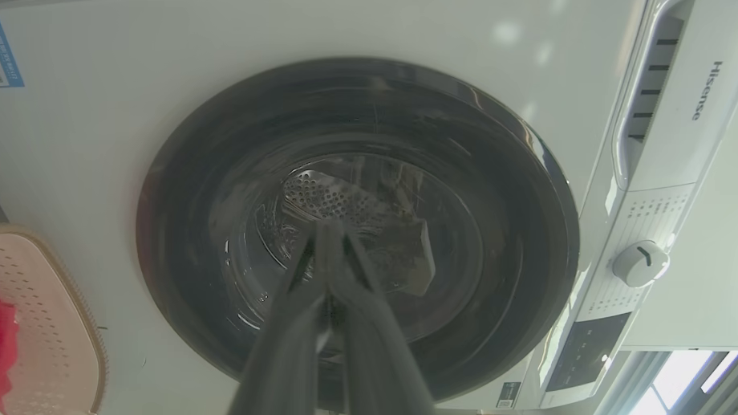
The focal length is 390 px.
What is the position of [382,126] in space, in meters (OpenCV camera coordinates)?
(0.013, -0.078, 0.376)

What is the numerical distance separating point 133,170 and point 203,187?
92mm

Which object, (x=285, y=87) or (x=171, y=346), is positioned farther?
(x=171, y=346)

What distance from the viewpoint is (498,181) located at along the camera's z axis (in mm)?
391

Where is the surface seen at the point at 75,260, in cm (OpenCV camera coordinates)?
(-38.1, 6.9, 47.6)

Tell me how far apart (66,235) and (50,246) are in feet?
0.110

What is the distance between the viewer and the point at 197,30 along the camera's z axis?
0.341 meters

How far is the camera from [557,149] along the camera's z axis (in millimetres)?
399

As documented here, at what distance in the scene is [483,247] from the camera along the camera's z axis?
1.462 ft

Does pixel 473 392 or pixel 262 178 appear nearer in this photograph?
pixel 262 178

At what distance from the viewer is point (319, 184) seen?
1.452 feet

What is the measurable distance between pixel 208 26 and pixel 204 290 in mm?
282

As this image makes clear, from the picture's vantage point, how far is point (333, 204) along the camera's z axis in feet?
1.517

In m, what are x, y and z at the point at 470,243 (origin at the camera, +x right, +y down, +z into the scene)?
(0.114, 0.040, 0.454)

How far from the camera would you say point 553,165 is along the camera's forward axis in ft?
1.225

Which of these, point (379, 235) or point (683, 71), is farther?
point (379, 235)

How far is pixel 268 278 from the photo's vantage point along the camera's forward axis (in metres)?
0.496

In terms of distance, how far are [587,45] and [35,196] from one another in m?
0.602

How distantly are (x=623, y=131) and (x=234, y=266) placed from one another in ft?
1.425

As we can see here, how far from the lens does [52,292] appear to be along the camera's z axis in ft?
1.411

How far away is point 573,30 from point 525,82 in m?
0.054
